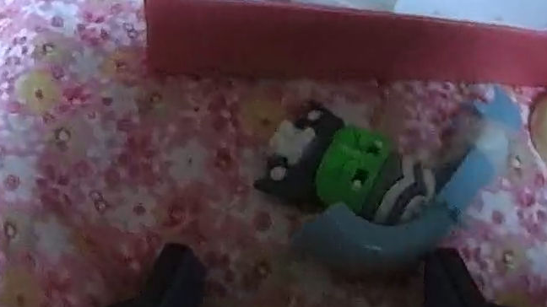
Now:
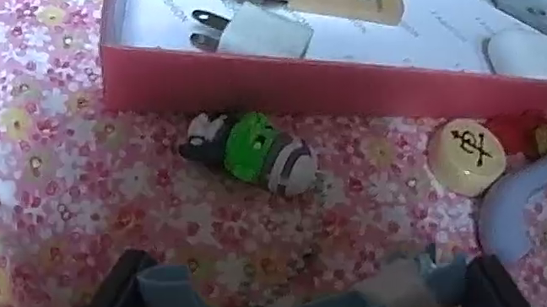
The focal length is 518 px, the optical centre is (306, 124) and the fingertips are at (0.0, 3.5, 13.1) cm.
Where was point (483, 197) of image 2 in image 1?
out of view
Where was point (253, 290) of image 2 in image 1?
[340, 301]
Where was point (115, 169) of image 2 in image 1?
[163, 149]
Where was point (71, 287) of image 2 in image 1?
[111, 293]
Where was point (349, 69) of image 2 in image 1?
[442, 26]
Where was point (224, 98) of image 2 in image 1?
[297, 59]
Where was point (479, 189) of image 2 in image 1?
out of view
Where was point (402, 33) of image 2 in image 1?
out of view
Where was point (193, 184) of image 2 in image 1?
[262, 165]
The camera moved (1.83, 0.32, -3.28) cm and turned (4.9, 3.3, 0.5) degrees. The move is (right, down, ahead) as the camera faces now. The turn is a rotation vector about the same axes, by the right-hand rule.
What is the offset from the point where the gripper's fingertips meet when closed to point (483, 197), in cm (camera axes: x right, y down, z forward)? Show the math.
Same point in image 1: out of view, so can't triangulate
Depth by eye ≈ 19.4 cm
Right of the camera ≈ 7.0 cm
Down from the camera ≈ 2.9 cm
From the fingertips = (right, down, depth) − fingertips = (7.0, 2.9, 19.4) − (0.0, 3.5, 13.1) = (7.0, -0.6, 6.3) cm
If I closed now, would that point be between the fingertips? no
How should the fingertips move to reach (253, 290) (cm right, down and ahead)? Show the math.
Same point in image 1: (340, 301)
Lens distortion: small
Without the rotation = (340, 301) rotated by (-4.9, -3.3, -0.5) degrees = (313, 351)
Parallax in y = 351 − 290 = 61 px
Pixels from centre = 351 − 124 = 227 px
Depth = (focal length × move down − pixels from centre × move ahead) / parallax = (518 × 0.32 − 227 × (-3.28)) / 61 = (165.76 − (-744.56)) / 61 = 910.32 / 61 = 14.9 cm
Right of the camera ≈ -1.6 cm
Down from the camera ≈ 5.0 cm
From the fingertips = (right, down, depth) − fingertips = (-1.6, 5.0, 14.9) − (0.0, 3.5, 13.1) = (-1.6, 1.5, 1.8) cm
If I closed now, would that point be between the fingertips? no
